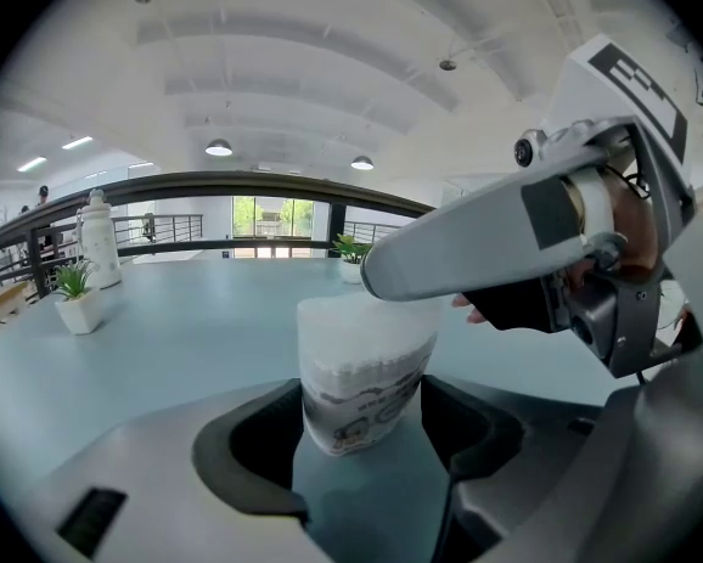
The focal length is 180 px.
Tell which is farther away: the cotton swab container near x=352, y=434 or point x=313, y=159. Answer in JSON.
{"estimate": "point x=313, y=159"}

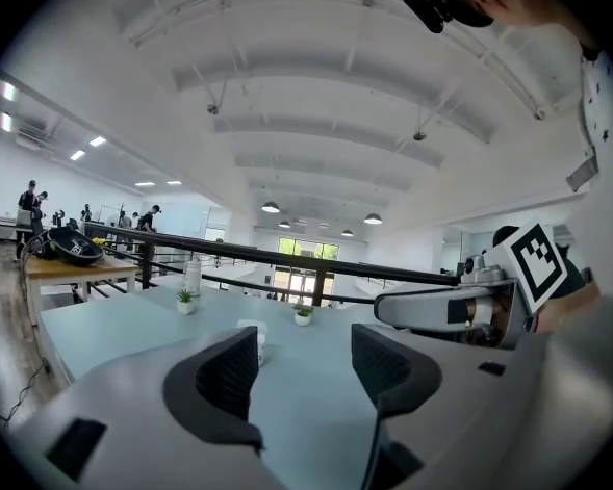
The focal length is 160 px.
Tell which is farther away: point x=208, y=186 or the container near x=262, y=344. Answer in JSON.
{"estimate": "point x=208, y=186"}

